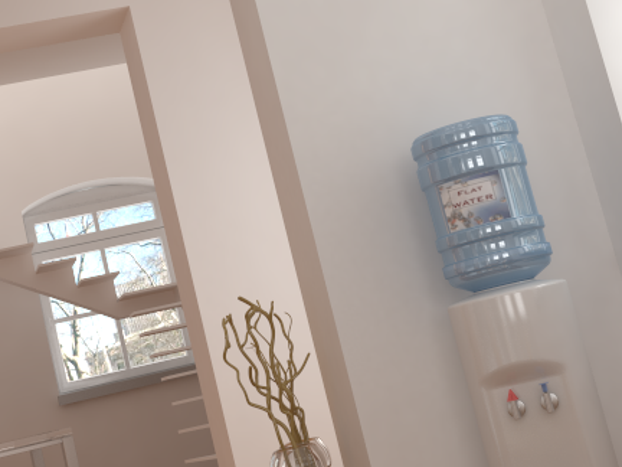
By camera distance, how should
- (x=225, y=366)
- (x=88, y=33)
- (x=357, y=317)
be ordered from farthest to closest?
1. (x=88, y=33)
2. (x=225, y=366)
3. (x=357, y=317)

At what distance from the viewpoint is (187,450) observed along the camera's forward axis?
425 inches

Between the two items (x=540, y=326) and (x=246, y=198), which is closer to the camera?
(x=540, y=326)

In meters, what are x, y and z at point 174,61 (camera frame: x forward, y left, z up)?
(7.17, 0.77, 0.98)

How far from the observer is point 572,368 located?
14.2 ft

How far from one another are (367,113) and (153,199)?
22.3 feet

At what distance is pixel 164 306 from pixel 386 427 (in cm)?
507

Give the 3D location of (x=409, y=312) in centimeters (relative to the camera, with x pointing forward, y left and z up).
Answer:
(470, -35, -28)

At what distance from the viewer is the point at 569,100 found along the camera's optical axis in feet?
16.4

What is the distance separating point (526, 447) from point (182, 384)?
678 centimetres

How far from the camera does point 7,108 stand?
35.5 ft

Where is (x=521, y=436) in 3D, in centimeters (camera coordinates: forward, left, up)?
(435, -69, -66)

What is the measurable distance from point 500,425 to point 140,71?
3635mm

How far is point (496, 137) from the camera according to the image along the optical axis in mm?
4424

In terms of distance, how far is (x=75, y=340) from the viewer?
41.8ft

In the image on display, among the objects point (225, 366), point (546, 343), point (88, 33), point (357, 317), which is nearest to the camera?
point (546, 343)

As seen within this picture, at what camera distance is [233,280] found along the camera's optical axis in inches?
278

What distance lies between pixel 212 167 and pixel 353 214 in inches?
100

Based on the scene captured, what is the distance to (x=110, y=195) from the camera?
37.1 feet

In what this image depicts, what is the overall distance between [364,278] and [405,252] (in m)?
0.18

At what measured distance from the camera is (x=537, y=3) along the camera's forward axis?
16.5ft

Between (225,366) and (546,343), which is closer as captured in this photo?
(546,343)

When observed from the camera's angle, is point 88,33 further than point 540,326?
Yes
